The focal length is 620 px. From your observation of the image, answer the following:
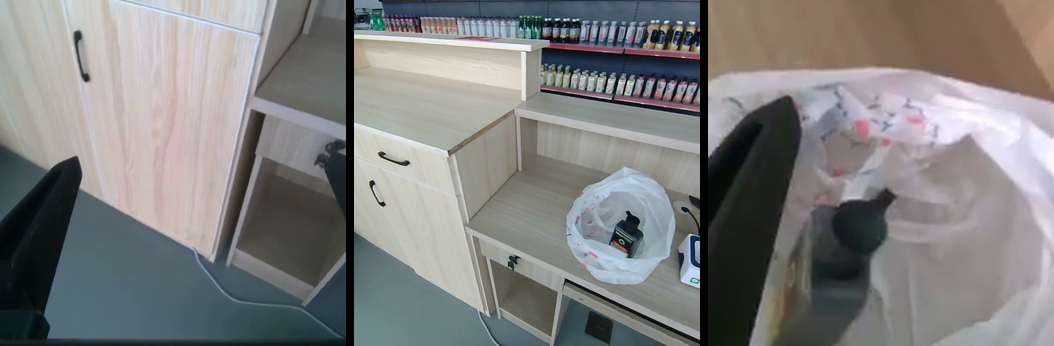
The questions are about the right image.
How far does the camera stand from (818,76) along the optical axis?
0.454 meters

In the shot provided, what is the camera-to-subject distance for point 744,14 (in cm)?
55.9

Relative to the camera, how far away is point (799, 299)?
32.6 centimetres

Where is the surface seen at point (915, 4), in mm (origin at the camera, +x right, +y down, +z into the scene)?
(37, -173, 630)

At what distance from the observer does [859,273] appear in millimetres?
316

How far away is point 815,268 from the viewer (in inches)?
12.37

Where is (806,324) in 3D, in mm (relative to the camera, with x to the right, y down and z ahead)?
(-36, 78, 333)

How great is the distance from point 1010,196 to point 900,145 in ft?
0.308

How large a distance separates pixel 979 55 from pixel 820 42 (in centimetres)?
16.3

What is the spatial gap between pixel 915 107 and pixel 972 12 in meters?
0.243

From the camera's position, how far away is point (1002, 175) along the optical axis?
47.5 centimetres

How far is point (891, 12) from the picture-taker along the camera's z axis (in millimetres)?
615

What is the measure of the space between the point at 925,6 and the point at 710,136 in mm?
311

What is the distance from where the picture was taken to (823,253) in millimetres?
314

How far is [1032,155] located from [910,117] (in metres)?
0.096

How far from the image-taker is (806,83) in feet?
1.465

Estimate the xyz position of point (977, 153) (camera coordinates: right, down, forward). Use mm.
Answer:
(76, -15, 475)
